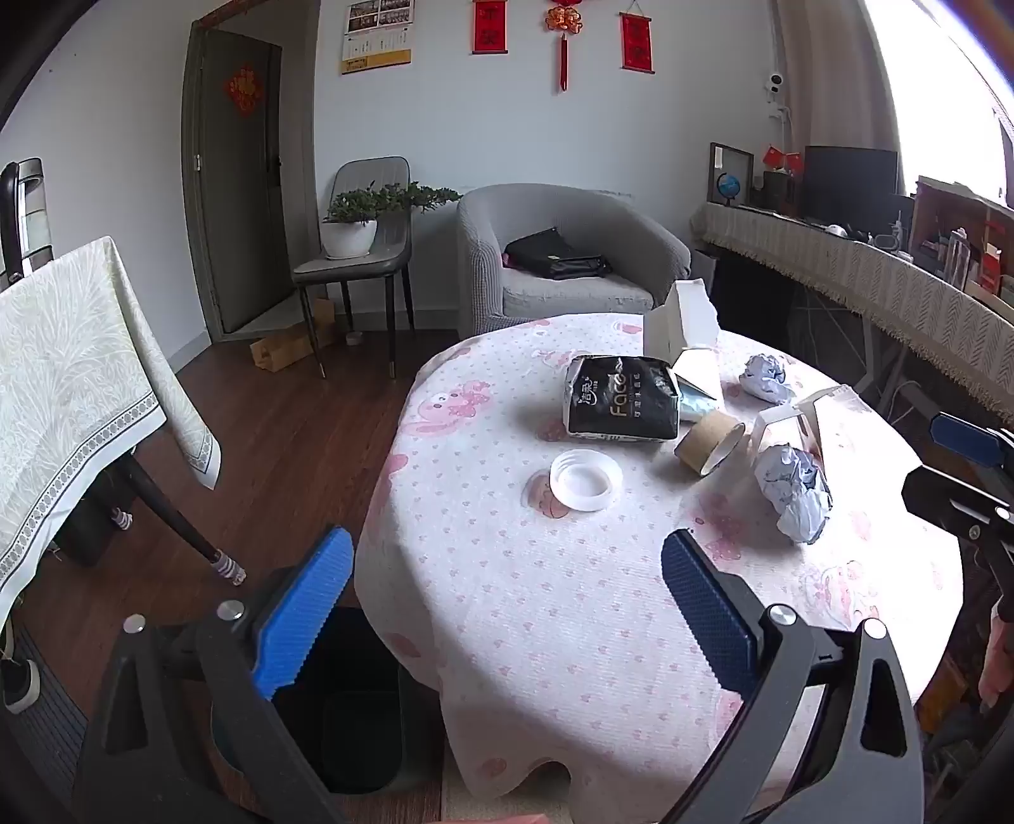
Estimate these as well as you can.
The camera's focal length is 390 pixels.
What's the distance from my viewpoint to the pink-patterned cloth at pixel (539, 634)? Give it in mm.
142 millimetres
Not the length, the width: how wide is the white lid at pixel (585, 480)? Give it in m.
0.041 metres
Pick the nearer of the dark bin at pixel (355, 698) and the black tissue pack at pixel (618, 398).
the black tissue pack
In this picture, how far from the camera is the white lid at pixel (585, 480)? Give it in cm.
21.1 centimetres
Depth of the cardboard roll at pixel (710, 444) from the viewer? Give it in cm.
20.7 centimetres
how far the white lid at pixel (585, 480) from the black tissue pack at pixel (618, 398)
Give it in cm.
6.1 centimetres
